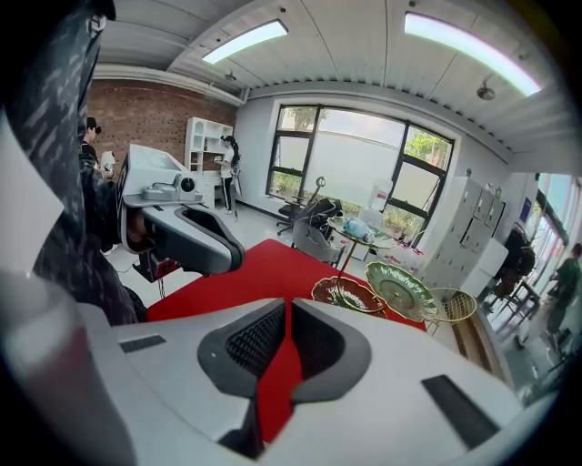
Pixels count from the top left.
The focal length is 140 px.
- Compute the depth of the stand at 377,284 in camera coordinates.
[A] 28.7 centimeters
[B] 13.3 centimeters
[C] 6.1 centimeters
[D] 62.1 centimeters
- A
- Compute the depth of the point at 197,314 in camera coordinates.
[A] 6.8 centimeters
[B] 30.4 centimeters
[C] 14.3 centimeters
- B
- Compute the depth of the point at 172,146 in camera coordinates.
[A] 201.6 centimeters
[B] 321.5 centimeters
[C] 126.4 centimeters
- A
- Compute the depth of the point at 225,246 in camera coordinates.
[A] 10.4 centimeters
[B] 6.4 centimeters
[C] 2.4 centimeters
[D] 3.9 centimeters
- A
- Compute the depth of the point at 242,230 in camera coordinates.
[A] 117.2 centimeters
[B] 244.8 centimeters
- B
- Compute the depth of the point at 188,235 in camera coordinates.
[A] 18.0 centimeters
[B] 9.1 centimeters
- B
